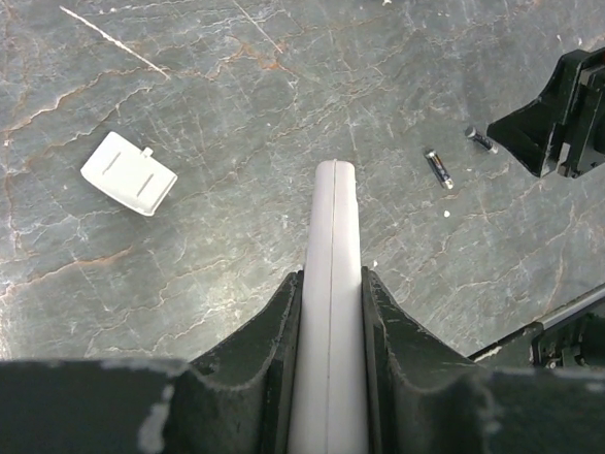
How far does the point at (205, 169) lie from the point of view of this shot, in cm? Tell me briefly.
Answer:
Looking through the camera, the point at (205, 169) is about 31.6 cm away.
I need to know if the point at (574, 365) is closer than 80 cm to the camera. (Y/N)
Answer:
Y
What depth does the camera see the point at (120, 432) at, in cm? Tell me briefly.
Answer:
The point at (120, 432) sits 3.3 cm from the camera.
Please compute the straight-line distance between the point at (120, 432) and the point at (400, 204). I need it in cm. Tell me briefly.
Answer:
The real-world distance between the point at (120, 432) and the point at (400, 204) is approximately 38.1 cm.
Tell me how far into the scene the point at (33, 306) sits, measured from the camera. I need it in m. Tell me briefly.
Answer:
The point at (33, 306) has a depth from the camera of 0.271 m.
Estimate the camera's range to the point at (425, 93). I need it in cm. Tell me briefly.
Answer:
The point at (425, 93) has a depth from the camera of 41.1 cm.
